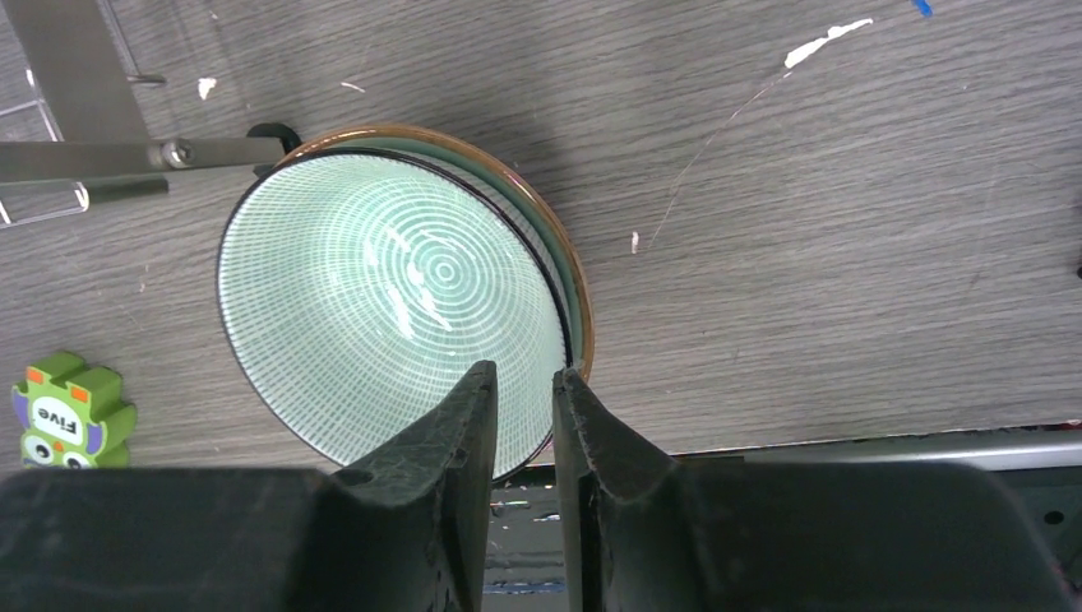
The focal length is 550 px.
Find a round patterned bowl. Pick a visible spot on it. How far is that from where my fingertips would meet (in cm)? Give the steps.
Where the fingertips would meet: at (523, 380), depth ~ 14.9 cm
Round patterned bowl: at (392, 281), depth ~ 20.2 cm
Ahead = object depth - fingertip depth = 20.2 - 14.9 = 5.3 cm
Right of the fingertips ~ -4.9 cm
Down from the fingertips ~ -3.0 cm
Total distance = sqrt(ahead**2 + right**2 + down**2) = sqrt(5.3**2 + (-4.9)**2 + (-3.0)**2) = 7.8 cm
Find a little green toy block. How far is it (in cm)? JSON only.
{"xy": [73, 413], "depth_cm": 27.5}
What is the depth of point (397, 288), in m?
0.204
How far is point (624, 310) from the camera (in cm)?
22.2
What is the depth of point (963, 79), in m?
0.174
